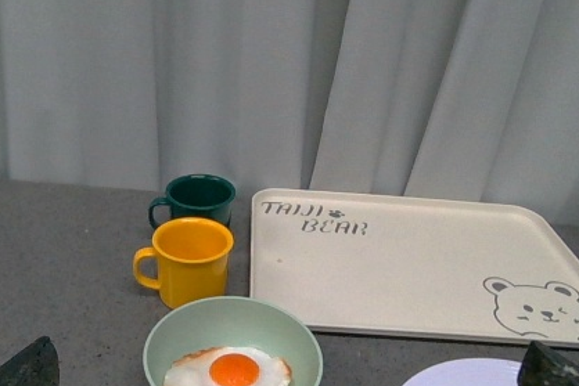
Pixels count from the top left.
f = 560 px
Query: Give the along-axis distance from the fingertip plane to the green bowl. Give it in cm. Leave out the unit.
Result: 29.6
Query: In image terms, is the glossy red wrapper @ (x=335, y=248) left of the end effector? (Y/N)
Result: no glossy red wrapper in view
